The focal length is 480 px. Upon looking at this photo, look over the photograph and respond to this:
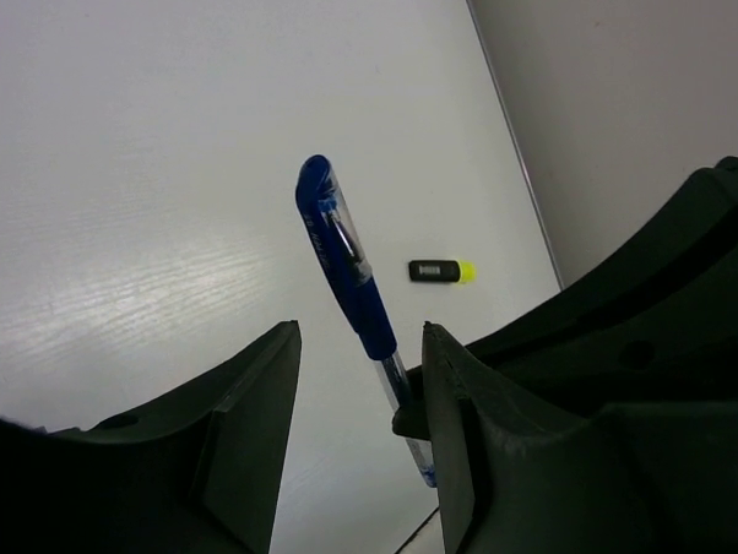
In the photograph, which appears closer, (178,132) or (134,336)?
(134,336)

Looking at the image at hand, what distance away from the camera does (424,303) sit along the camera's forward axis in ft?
1.818

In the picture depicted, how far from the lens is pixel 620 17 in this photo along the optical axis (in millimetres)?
696

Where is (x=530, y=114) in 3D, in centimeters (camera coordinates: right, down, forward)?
(28.4, -28.6, 83.4)

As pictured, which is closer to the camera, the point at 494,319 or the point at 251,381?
the point at 251,381

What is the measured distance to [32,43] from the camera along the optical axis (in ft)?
1.084

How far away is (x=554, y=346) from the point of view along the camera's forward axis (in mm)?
144

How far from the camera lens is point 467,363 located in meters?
0.105

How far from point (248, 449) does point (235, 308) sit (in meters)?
0.313

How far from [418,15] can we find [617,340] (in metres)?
0.646

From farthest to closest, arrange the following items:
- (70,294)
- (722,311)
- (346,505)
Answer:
1. (346,505)
2. (70,294)
3. (722,311)

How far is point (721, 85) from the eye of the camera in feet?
2.112

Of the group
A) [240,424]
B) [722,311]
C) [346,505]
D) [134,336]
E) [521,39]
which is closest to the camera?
[240,424]

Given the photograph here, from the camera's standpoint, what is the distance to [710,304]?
4.52 inches

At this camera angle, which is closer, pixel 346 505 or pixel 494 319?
pixel 346 505

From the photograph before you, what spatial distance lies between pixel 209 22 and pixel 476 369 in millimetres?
442

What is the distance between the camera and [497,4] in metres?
0.811

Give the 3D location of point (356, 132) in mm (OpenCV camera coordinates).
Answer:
(-14, -159, 529)

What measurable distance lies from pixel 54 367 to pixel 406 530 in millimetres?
348

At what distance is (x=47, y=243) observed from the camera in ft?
1.034

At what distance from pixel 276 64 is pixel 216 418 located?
46.1 cm

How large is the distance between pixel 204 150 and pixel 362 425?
0.287 m

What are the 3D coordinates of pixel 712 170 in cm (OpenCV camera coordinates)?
(9.5, -2.9, 12.9)
